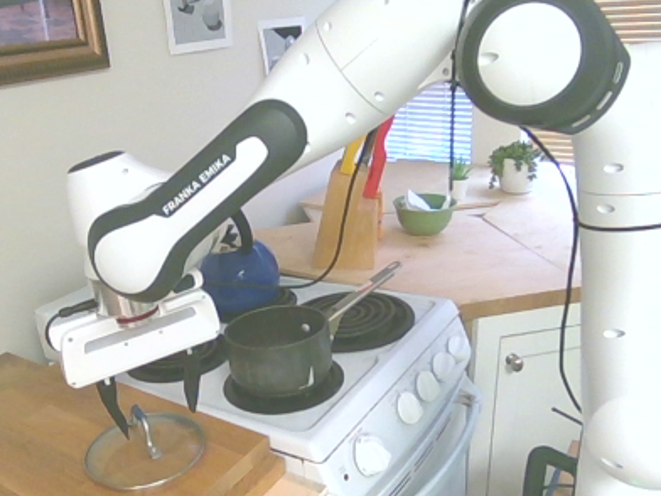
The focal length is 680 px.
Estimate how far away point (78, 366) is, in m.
0.80
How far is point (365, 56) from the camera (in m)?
0.57
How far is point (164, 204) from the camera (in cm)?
62.3
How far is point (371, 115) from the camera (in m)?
0.61
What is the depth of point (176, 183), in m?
0.62
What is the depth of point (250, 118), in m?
0.59
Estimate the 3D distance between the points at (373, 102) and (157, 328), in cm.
38.8
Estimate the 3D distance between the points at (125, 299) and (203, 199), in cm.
21.2
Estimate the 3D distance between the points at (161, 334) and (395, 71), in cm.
42.9
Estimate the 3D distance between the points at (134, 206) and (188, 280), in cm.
19.2
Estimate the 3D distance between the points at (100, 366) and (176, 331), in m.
0.10
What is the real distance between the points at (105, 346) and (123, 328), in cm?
3.1
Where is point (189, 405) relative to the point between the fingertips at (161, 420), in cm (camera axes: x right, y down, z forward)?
3.7, -2.0, 0.1
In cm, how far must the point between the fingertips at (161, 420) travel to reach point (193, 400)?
4.9
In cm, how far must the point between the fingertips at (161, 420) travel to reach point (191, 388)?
5.9
